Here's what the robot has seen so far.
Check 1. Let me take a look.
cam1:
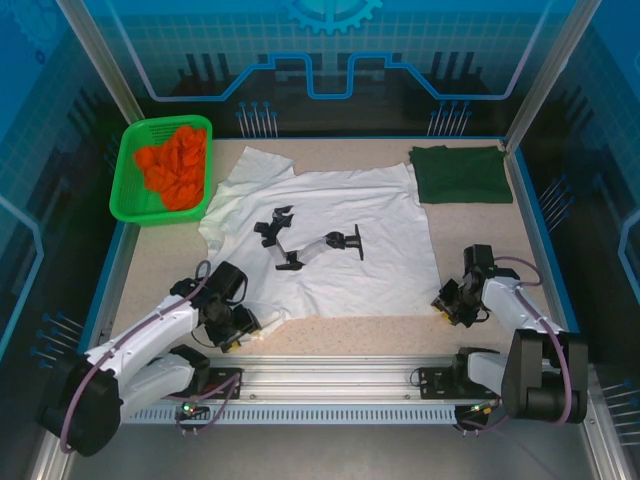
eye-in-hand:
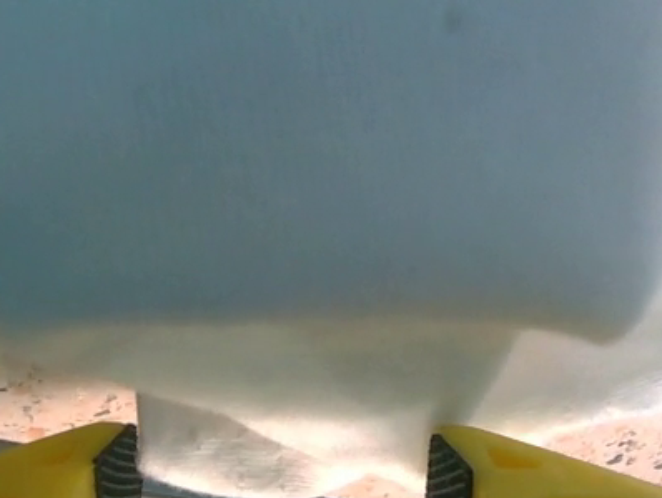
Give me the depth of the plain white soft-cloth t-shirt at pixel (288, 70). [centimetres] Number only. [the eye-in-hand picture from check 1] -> 6.6
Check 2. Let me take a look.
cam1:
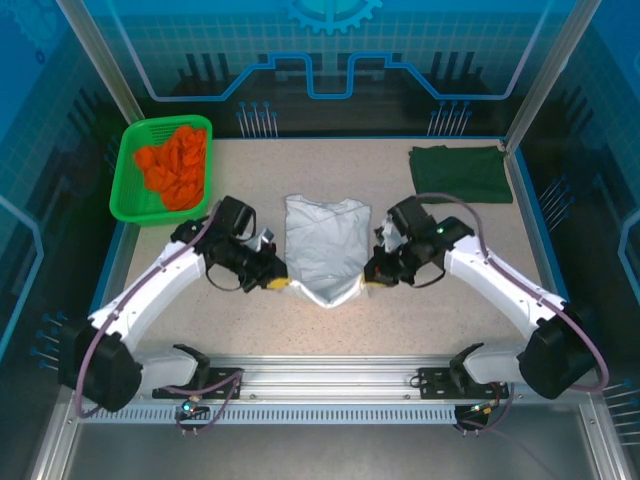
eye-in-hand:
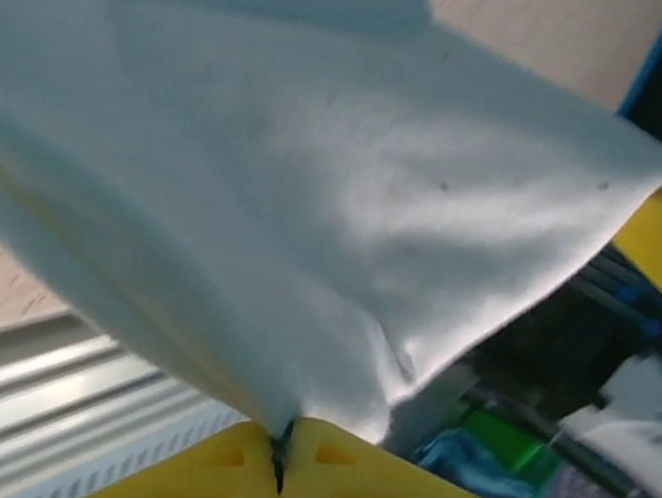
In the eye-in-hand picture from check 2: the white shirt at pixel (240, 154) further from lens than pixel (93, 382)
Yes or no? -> No.
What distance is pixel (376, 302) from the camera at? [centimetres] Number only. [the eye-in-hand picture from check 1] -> 8.8
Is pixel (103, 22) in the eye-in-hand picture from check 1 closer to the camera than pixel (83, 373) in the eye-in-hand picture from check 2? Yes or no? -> Yes.
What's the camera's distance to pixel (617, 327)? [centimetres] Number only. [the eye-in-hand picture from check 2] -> 47.8
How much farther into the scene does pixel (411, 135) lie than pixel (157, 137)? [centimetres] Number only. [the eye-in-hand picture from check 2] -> 3.1
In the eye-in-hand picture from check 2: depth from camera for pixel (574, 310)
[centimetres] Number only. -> 47.9
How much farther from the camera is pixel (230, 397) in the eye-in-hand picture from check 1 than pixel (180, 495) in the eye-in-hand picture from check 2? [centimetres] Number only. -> 3.1
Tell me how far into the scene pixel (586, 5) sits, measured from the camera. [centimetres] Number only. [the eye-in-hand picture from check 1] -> 7.1
